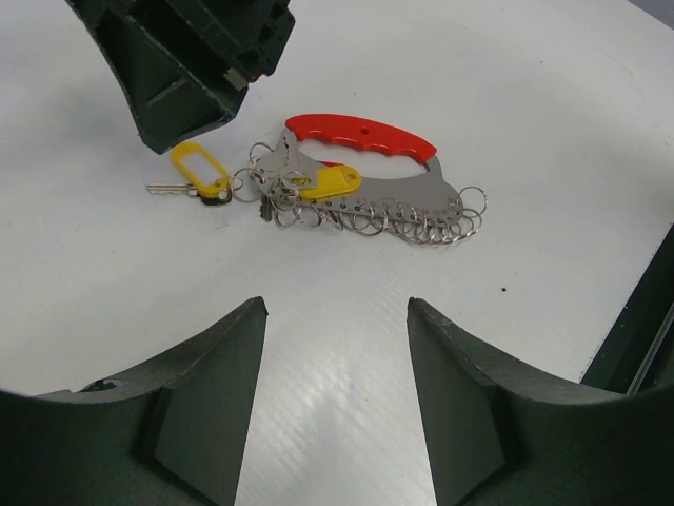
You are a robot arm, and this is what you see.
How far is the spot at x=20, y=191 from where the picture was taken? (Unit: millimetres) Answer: around 246 millimetres
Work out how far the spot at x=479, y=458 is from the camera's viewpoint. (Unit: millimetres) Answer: around 75 millimetres
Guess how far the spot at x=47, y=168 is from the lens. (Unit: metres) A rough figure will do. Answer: around 0.26 metres
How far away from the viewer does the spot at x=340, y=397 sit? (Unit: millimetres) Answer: around 226 millimetres
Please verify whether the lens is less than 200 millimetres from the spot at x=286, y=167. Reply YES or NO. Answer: NO
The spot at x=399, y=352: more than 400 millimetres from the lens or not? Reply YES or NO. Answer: NO
